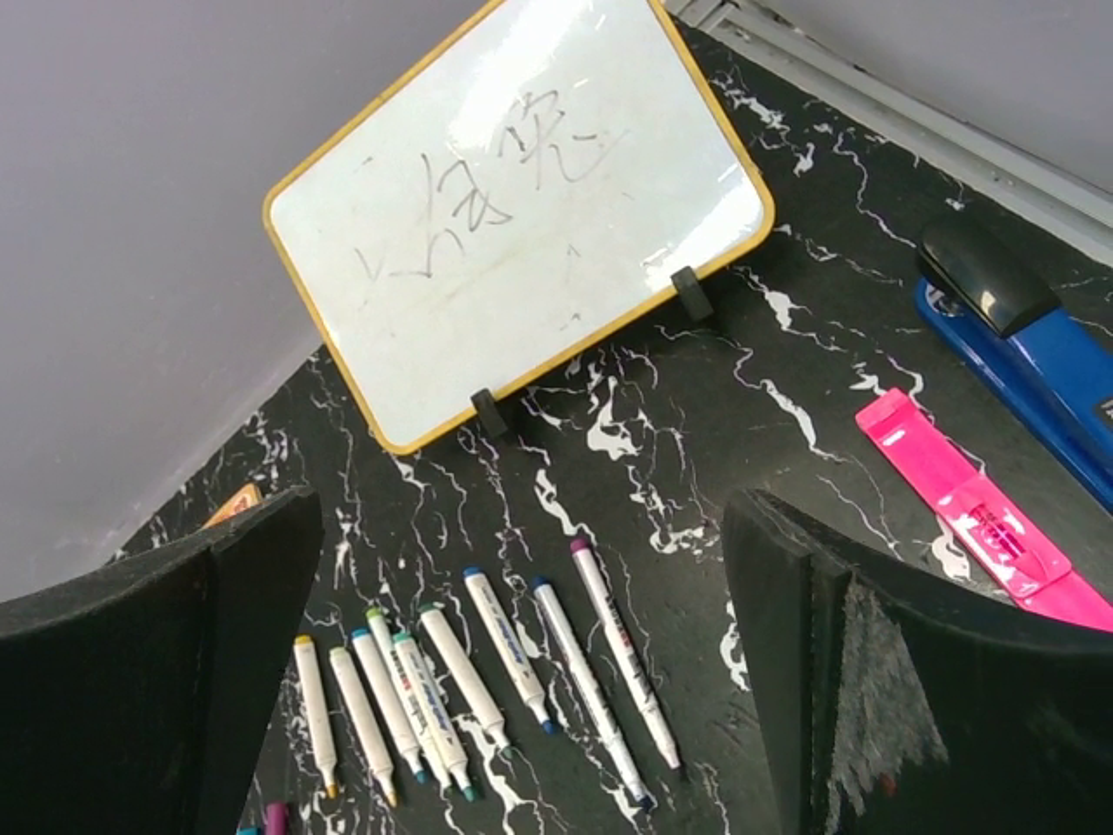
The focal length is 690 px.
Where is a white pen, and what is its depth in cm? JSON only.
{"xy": [616, 634], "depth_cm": 36.0}
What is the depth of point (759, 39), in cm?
48.2
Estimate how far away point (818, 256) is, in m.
0.389
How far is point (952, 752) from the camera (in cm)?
6.7
